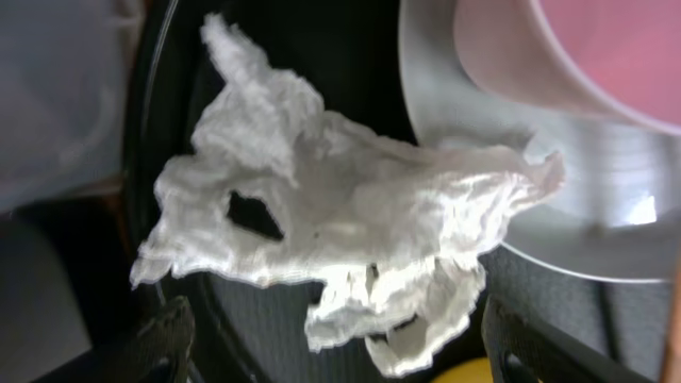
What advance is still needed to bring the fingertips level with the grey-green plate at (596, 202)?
~60mm.

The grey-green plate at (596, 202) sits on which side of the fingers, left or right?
Right.

